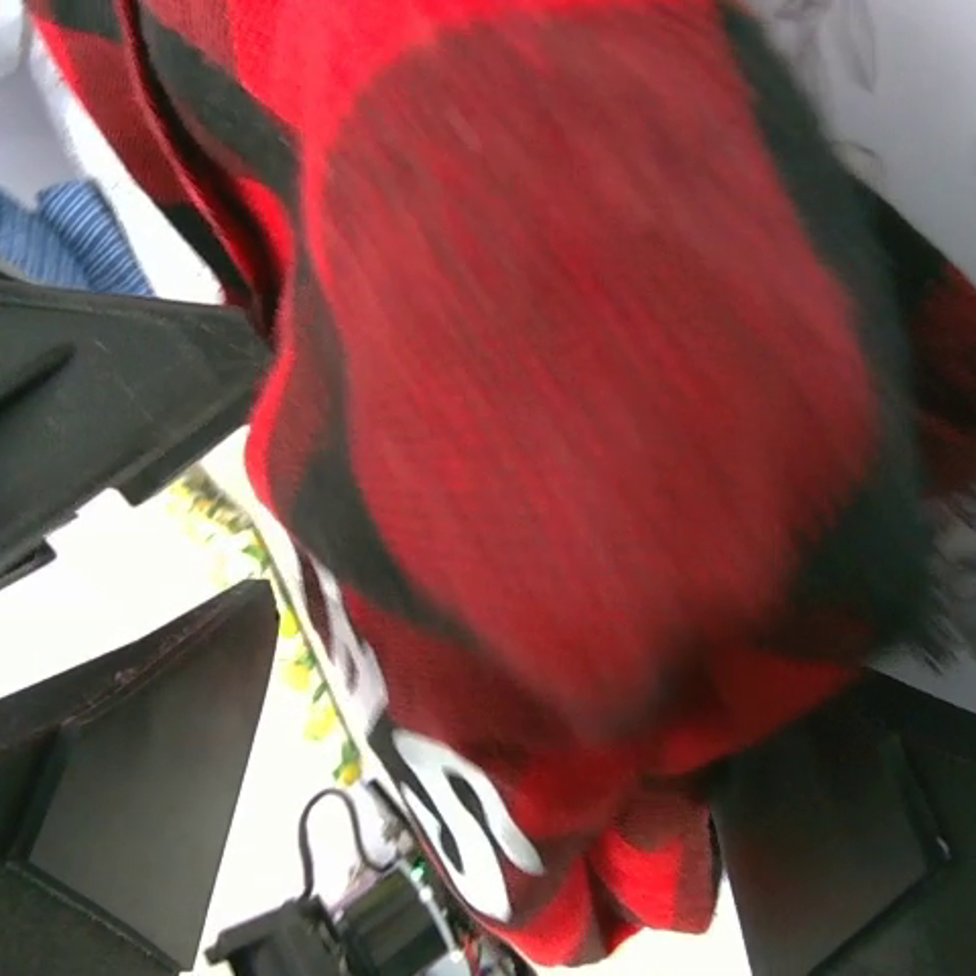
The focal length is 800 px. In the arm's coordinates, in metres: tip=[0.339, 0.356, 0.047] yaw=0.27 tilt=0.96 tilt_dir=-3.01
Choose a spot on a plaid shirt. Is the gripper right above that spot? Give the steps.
Plaid shirt: pixel (625, 387)
Spot straight below the gripper: (606, 528)
Gap right in the picture ≈ 0.039 m
Gap up in the picture ≈ 0.075 m
Picture right, in the arm's axes = (cos(yaw), sin(yaw)) = (cos(0.27), sin(0.27)) = (0.964, 0.267)
Picture up, in the arm's axes = (-sin(yaw), cos(yaw)) = (-0.267, 0.964)
Move = gap right * picture right + gap up * picture up = 0.039 * (0.964, 0.267) + 0.075 * (-0.267, 0.964) = (0.018, 0.083) m
Goal = tip + move = (0.339, 0.356) + (0.018, 0.083) = (0.357, 0.439) m
Length of the move = sqrt(0.018^2 + 0.083^2) = 0.085 m
Lined up (within 0.02 m)? 0.085 >= 0.02, so no
